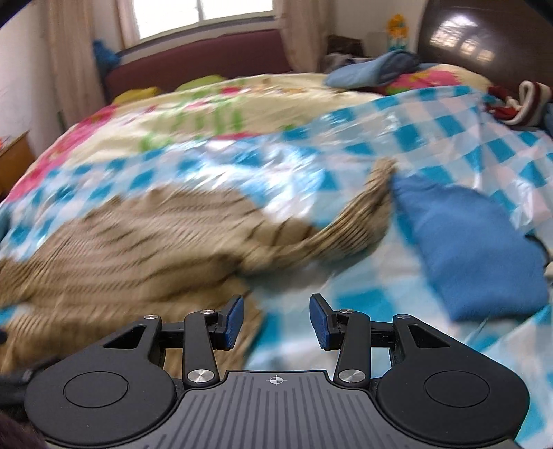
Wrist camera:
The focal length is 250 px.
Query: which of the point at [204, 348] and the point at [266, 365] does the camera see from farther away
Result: The point at [266, 365]
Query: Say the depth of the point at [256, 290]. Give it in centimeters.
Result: 25.8 cm
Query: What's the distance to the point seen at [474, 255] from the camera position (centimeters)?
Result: 22.3 cm
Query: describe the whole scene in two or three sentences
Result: A brown long-sleeved garment is spread out on a bed with a blue and white patterned cover, and a folded blue cloth lies to its right. A yellow and pink floral cloth covers the far part of the bed, with a window and curtains behind it. Black gripper fingers show at the bottom of the view.
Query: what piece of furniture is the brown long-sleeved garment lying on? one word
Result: Bed
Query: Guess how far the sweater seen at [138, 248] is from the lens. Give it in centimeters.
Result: 28.7 cm
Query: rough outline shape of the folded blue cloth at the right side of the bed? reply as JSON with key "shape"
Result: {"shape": "rectangular"}
